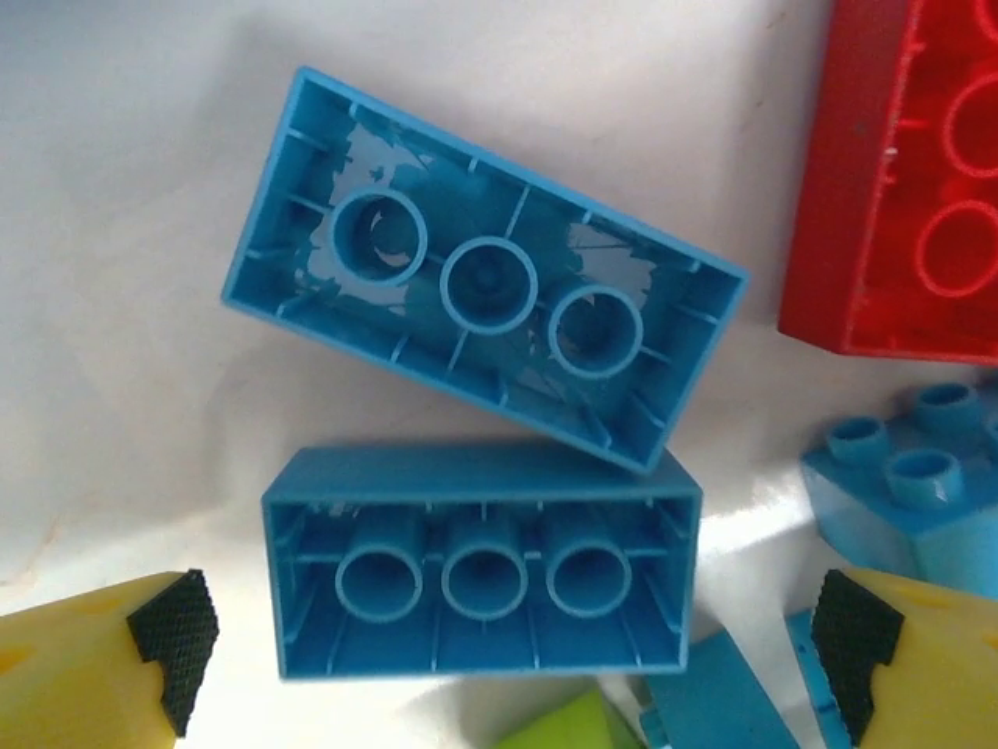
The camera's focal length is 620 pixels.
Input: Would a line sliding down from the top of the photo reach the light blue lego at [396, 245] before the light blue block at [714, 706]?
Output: yes
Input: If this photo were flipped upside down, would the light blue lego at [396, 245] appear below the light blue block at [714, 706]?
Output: yes
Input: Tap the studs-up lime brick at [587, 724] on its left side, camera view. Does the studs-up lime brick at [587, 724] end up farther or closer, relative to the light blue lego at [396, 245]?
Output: farther
